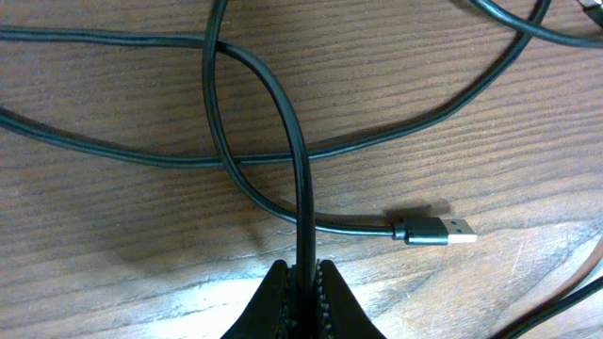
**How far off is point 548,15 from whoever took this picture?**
157 millimeters

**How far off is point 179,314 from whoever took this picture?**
125 millimeters

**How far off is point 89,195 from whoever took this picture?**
116 millimeters

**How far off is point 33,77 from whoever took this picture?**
111 millimeters

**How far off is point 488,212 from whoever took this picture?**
154 millimeters

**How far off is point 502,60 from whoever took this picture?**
151 millimeters

